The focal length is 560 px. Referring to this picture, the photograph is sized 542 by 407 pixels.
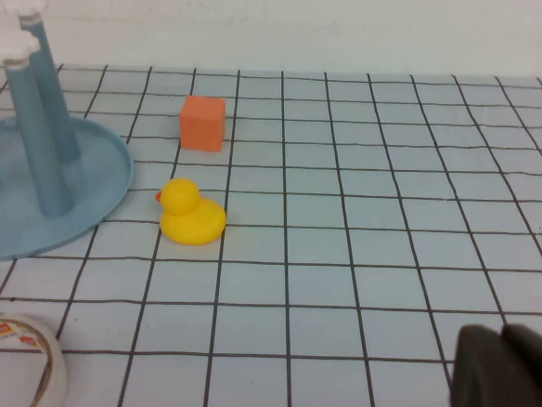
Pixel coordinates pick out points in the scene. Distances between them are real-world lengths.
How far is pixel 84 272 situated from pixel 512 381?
0.35 m

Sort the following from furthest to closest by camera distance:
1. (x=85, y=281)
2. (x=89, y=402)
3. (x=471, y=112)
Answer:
(x=471, y=112), (x=85, y=281), (x=89, y=402)

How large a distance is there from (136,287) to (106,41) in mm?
332

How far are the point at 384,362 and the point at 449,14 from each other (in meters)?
0.41

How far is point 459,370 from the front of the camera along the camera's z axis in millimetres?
111

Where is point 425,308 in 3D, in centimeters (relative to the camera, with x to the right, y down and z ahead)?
(10.7, 7.2, 39.0)

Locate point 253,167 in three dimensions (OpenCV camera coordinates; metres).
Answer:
(-0.015, -0.032, 0.501)

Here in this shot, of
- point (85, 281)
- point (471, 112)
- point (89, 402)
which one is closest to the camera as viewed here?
point (89, 402)

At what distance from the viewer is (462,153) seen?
1.758 ft

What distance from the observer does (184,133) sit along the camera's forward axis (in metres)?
0.51

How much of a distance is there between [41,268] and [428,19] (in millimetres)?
462

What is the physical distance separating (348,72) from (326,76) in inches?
1.07

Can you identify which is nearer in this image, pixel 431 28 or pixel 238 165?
pixel 238 165

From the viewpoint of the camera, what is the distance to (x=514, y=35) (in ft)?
2.06

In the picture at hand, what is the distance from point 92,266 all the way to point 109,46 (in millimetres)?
306

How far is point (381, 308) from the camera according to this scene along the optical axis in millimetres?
386

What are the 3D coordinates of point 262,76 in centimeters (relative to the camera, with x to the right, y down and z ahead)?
(-1.0, -14.2, 63.0)

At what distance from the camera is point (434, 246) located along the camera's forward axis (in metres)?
0.44

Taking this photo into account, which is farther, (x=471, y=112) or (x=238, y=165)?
(x=471, y=112)

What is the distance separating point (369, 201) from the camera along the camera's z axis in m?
0.47

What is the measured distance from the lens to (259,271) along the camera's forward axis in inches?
15.96

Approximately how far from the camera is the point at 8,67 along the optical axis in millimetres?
354

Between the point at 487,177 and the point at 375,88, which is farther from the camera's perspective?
the point at 375,88
